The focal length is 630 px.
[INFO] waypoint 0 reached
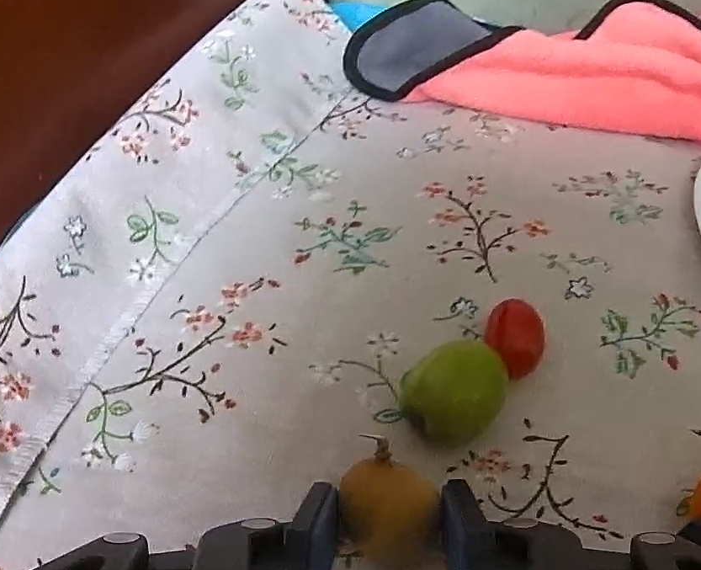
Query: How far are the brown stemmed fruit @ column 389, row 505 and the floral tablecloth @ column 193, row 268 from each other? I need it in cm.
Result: 13.5cm.
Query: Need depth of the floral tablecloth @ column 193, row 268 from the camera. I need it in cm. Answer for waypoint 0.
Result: 24.2cm.
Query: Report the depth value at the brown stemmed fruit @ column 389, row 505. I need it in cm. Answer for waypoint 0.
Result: 14.3cm.
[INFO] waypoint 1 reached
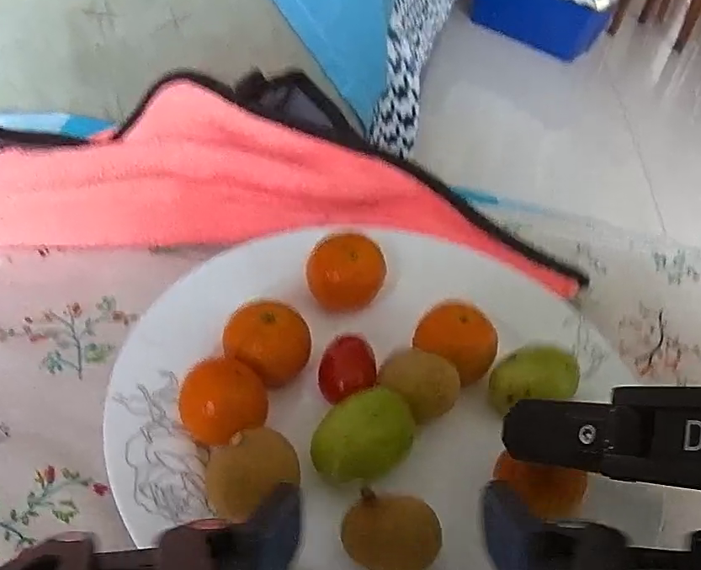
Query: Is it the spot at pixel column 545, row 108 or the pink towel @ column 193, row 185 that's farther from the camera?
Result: The spot at pixel column 545, row 108.
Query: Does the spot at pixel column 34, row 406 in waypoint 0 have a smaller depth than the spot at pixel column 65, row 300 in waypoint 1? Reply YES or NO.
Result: YES.
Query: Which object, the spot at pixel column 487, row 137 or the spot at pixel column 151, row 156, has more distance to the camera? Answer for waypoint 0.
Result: The spot at pixel column 487, row 137.
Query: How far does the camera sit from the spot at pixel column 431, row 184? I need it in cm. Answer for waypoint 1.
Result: 31.4cm.
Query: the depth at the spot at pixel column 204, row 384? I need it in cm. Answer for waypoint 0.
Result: 20.3cm.
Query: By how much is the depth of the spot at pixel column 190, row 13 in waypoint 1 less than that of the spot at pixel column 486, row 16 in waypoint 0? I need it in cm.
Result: 8.2cm.
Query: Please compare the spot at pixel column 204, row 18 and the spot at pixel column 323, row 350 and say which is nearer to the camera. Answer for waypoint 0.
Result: The spot at pixel column 323, row 350.
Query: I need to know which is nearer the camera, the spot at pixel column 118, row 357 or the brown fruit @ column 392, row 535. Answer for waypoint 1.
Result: The brown fruit @ column 392, row 535.
